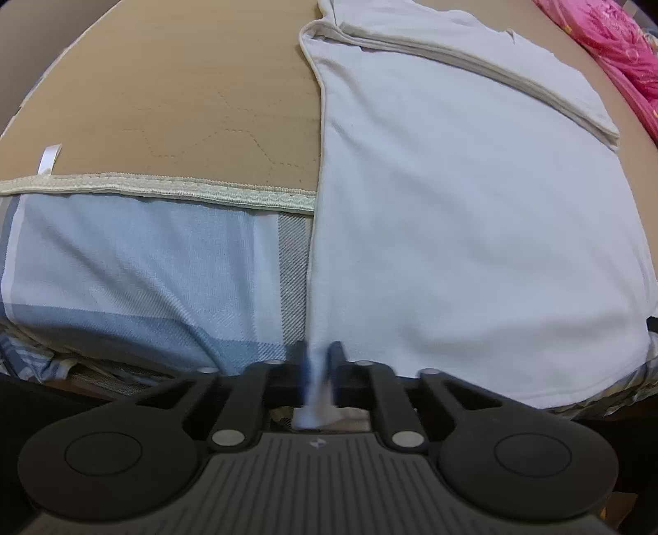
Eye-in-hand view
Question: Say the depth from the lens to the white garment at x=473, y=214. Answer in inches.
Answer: Maybe 7.9 in.

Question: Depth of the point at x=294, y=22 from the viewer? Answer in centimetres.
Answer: It's roughly 27.8 cm from the lens.

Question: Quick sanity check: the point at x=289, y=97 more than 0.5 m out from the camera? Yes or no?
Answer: no

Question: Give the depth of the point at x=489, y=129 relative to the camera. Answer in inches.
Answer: About 9.2 in from the camera.

